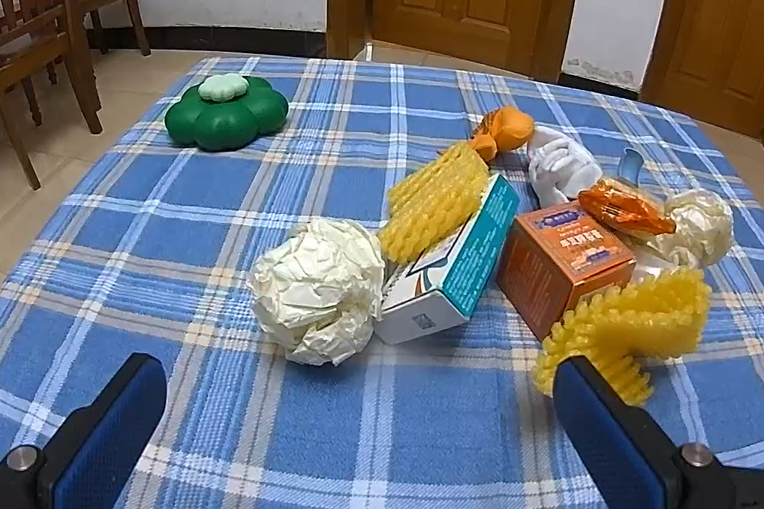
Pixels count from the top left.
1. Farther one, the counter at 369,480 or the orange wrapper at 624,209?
The orange wrapper.
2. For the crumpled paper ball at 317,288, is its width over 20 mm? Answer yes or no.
Yes.
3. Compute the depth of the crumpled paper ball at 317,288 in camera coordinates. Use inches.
6.5 in.
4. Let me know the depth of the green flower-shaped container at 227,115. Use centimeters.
31.6 cm.
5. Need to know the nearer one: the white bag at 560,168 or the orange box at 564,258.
The orange box.
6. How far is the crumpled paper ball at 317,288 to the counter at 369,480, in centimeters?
7.6 cm.
